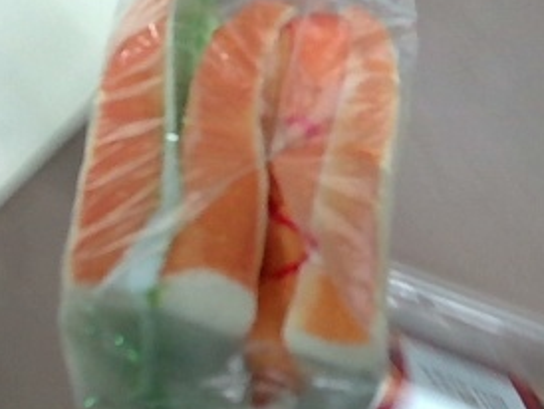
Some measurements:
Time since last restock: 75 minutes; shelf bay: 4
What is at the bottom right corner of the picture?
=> Part of a clear plastic package with red and white on it
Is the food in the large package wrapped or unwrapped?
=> Wrapped in clear plastic
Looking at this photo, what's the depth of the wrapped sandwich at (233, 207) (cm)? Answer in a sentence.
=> The camera sees the wrapped sandwich at (233, 207) at a depth of 11.9 centimetres.
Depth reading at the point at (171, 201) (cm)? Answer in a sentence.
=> In this image, the depth of the point at (171, 201) is roughly 12.0 centimetres.
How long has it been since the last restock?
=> It has been 75 minutes since the last restock.
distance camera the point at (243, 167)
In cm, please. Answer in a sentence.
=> Measured from the camera, the point at (243, 167) is 12.1 centimetres away.
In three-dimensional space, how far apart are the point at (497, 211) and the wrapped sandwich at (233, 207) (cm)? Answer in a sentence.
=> Measured in 3D, the distance from the point at (497, 211) to the wrapped sandwich at (233, 207) is 40.7 centimetres.
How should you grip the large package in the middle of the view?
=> Gently, so it isn't crushed
